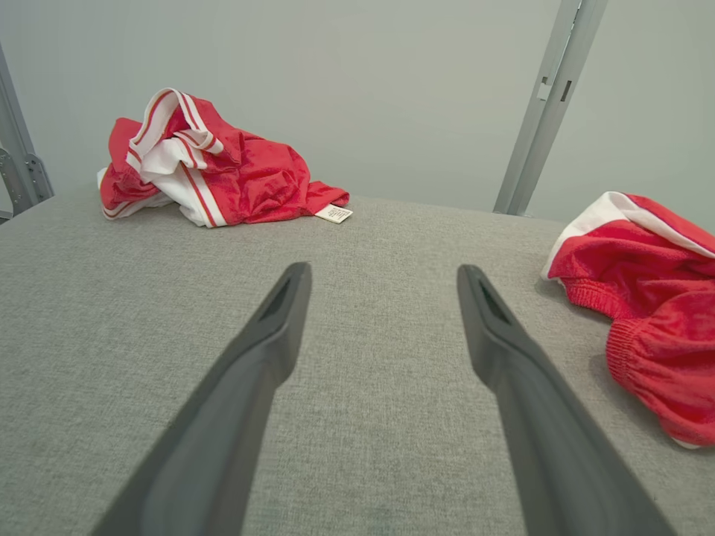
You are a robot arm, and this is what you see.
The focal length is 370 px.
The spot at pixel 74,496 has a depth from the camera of 16.0 cm.
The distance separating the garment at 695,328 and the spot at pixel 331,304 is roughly 22.5 cm.
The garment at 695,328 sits 20.0 cm from the camera.
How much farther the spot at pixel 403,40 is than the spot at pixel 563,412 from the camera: 52.3 cm.
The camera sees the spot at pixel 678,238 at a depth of 24.1 cm.
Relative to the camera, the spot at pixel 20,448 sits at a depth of 17.3 cm.
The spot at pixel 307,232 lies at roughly 34.4 cm from the camera.
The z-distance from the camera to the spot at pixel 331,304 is 26.5 cm.
